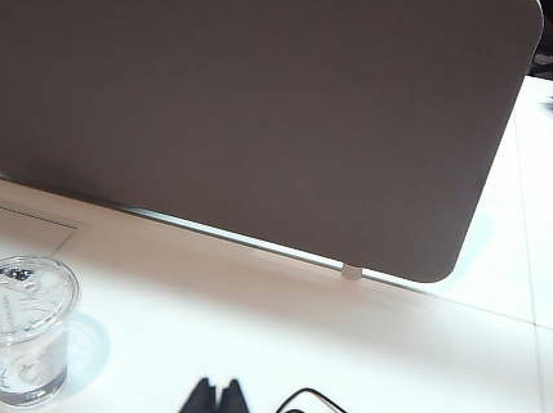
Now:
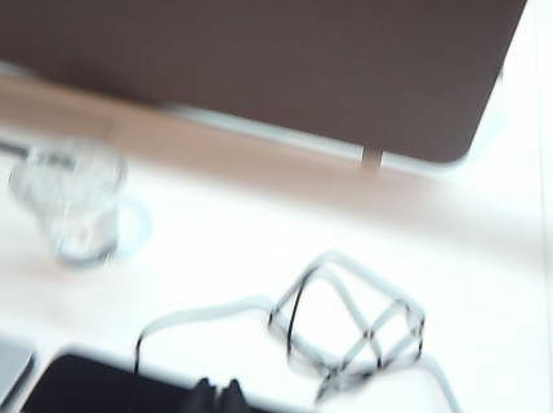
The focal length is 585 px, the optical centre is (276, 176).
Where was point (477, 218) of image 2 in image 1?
[466, 341]
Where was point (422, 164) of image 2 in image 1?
[404, 281]
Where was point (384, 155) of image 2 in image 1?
[364, 270]
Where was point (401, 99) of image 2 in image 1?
[382, 213]
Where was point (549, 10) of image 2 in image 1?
[530, 111]
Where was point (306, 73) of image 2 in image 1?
[282, 183]
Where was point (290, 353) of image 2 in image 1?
out of view
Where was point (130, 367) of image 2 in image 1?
out of view
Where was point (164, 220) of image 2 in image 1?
[122, 343]
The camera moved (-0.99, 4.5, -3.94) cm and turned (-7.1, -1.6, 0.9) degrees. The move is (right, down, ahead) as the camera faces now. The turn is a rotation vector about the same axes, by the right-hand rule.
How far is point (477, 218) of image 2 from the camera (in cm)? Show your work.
Same point in image 1: (466, 341)
Lens distortion: small
With the camera's turn undone = (466, 341) rotated by (7.1, 1.6, -0.9) degrees = (481, 263)
Parallax in y = 263 - 218 = 45 px
Pixels from centre = 263 - 176 = 87 px
Depth = (focal length * move down - pixels from centre * move ahead) / parallax = (585 * 4.5 - 87 * (-3.94)) / 45 = (2632.5 - (-342.78)) / 45 = 2975.28 / 45 = 66.1 cm
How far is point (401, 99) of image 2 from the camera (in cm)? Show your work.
Same point in image 1: (382, 213)
Lens distortion: small
With the camera's turn undone = (382, 213) rotated by (7.1, 1.6, -0.9) degrees = (399, 139)
Parallax in y = 139 - 99 = 40 px
Pixels from centre = 139 - 176 = -37 px
Depth = (focal length * move down - pixels from centre * move ahead) / parallax = (585 * 4.5 - (-37) * (-3.94)) / 40 = (2632.5 - 145.78) / 40 = 2486.72 / 40 = 62.2 cm
